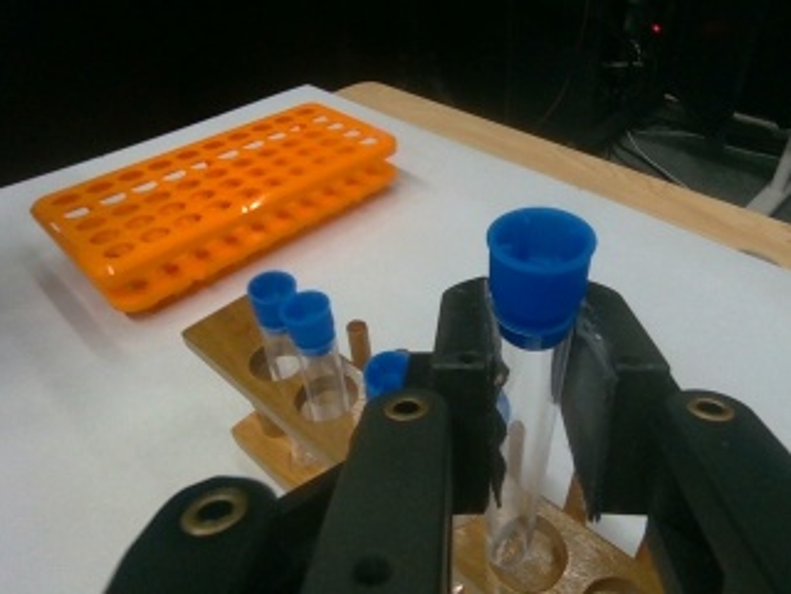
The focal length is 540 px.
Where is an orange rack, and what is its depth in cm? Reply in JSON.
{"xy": [171, 219], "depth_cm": 36.0}
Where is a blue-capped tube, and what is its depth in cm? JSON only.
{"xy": [537, 238], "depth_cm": 7.3}
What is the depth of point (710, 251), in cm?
40.5
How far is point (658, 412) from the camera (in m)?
0.071
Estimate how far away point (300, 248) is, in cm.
41.2
